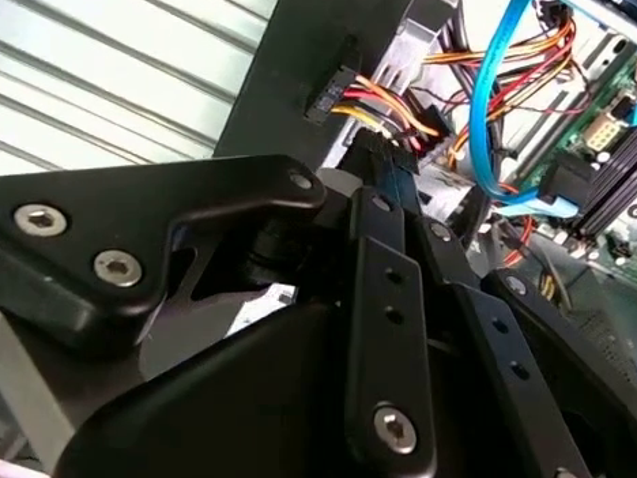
The spot at x=67, y=121 vs the spot at x=521, y=414: is the first one nearer the camera? no
Depth estimate for the spot at x=208, y=381, please. roughly 7.0 cm
Find the depth of the spot at x=410, y=431. roughly 6.5 cm
Tell me the distance from the camera to the spot at x=34, y=139. roughly 40.5 cm
depth check: the spot at x=200, y=432 vs the spot at x=283, y=146, which is farther the spot at x=283, y=146
